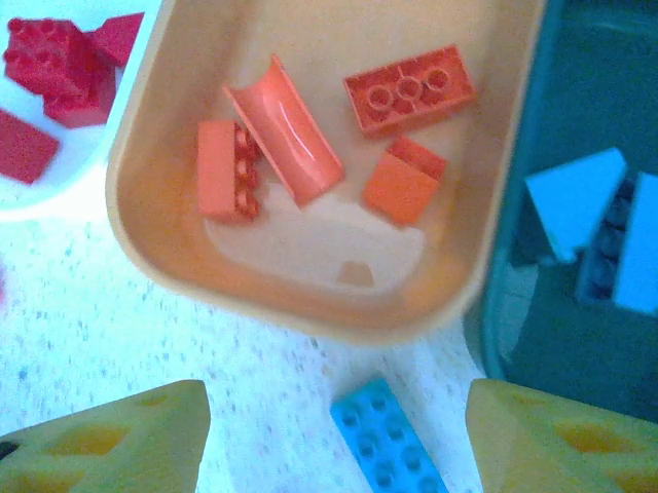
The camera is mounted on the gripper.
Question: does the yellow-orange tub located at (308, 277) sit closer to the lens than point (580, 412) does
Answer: No

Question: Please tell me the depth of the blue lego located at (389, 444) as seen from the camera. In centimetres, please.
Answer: Roughly 19.3 cm

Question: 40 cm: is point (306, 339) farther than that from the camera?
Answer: No

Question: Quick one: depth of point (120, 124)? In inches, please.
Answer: Roughly 6.7 in

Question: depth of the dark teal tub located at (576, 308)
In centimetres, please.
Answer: Roughly 21.1 cm

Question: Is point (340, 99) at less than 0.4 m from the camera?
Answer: Yes

